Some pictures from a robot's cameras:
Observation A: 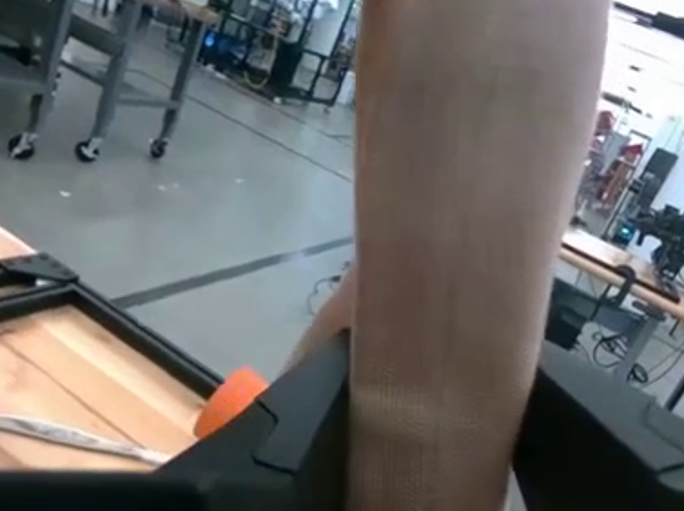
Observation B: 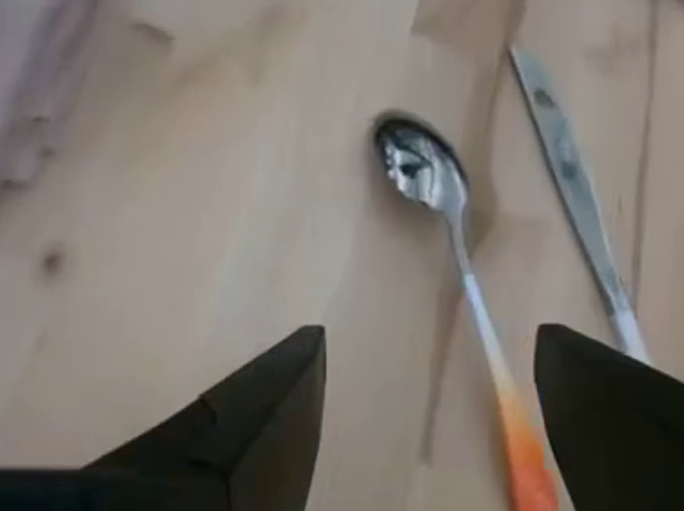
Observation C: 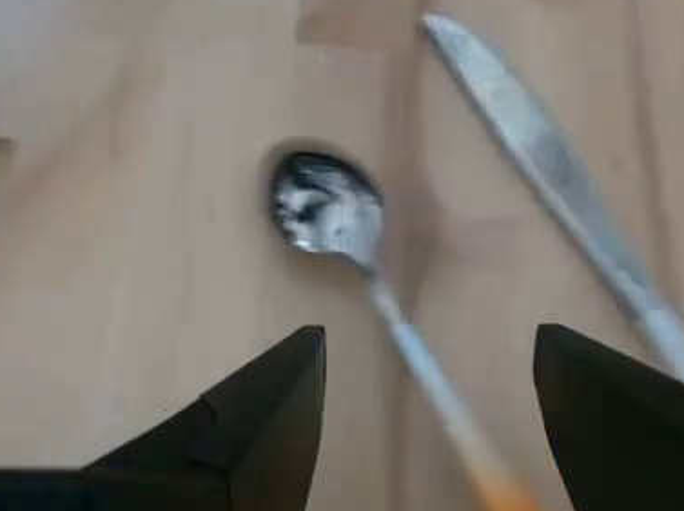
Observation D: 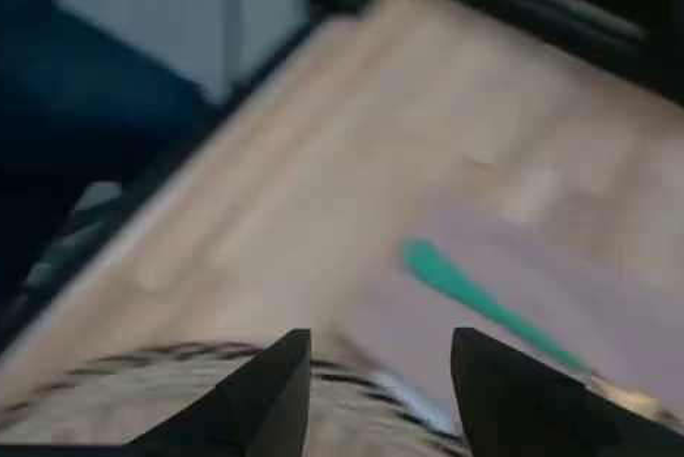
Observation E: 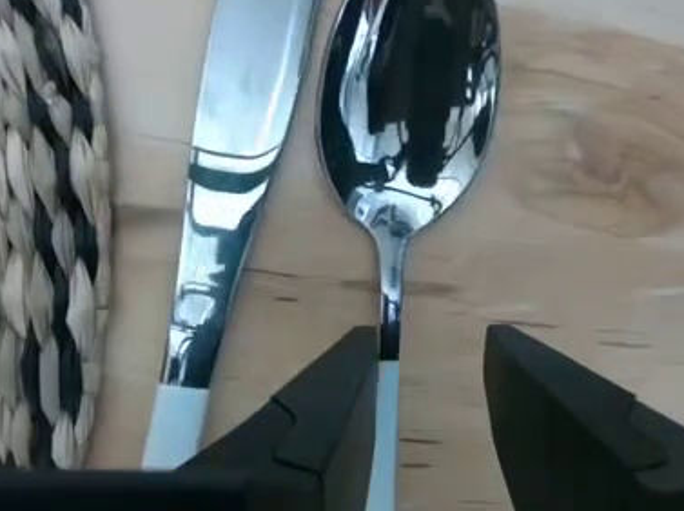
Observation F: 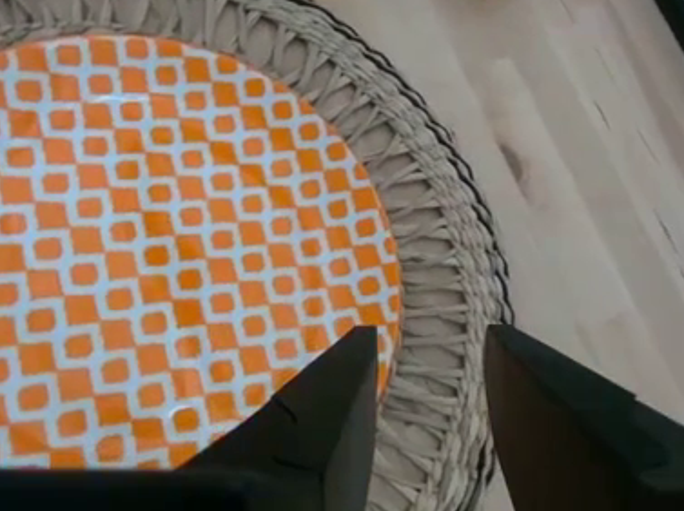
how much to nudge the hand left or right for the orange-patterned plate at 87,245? 4.9 in left.
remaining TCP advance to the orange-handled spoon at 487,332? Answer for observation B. About 4.1 in.
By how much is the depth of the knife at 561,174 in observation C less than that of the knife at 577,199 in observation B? 2.6 in.
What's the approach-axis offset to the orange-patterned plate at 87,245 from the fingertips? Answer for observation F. About 4.9 in.
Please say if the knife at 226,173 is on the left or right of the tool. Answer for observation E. Left.
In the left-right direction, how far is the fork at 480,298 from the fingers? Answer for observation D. 2.7 in right.
